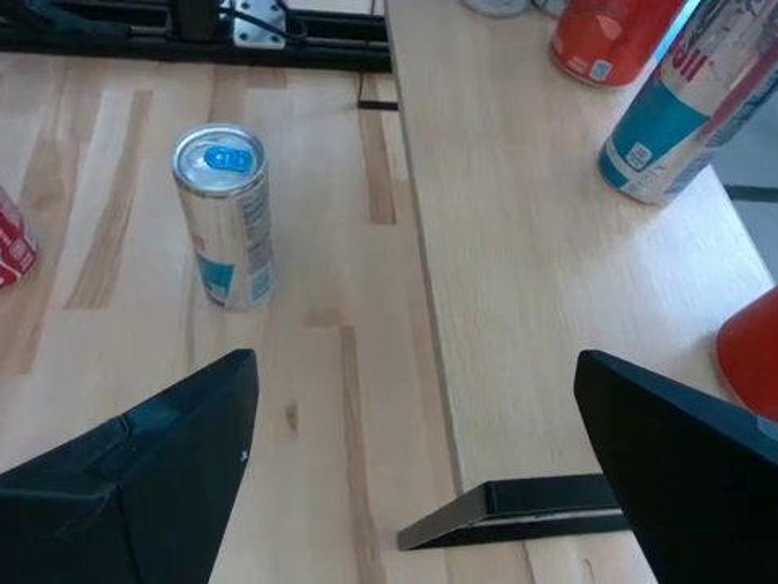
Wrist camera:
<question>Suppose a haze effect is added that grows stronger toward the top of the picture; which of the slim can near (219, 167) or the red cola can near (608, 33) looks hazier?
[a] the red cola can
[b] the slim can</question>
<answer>[a]</answer>
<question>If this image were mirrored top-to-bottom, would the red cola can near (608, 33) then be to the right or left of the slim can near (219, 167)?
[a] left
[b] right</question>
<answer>[b]</answer>
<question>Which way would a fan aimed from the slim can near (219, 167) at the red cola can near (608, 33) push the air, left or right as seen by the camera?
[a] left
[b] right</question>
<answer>[b]</answer>
